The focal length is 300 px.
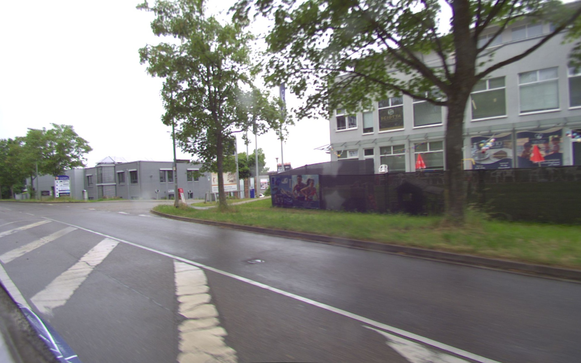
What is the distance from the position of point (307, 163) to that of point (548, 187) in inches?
497

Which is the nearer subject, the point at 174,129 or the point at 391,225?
the point at 391,225

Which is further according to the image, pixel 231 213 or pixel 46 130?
pixel 46 130

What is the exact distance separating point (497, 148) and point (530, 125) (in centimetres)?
203

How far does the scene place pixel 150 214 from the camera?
1512 cm

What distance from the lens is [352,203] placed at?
14.2m

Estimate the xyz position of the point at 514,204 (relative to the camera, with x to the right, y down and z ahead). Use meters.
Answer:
(7.73, 0.81, 10.22)

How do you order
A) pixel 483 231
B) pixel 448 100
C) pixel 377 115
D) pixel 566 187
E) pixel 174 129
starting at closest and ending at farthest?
pixel 483 231 → pixel 448 100 → pixel 566 187 → pixel 174 129 → pixel 377 115

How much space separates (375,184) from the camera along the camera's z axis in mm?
13373

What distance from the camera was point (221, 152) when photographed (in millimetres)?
13996

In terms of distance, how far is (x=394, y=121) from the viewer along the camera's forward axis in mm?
22744

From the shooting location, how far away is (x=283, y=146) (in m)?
23.0

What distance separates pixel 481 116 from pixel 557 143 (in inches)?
164

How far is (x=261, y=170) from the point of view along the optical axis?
89.0 ft

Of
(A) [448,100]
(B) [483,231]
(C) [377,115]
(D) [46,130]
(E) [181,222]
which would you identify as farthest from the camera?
(D) [46,130]

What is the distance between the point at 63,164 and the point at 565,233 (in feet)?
139

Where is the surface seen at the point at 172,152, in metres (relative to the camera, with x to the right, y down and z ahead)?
(-6.12, -1.49, 16.35)

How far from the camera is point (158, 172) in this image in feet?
146

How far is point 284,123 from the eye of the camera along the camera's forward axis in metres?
13.9

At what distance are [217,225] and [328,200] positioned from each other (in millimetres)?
6264

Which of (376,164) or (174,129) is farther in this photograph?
(376,164)

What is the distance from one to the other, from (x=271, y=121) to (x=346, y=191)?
15.6ft

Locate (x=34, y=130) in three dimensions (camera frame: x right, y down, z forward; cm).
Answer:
(-2785, -540, 3348)
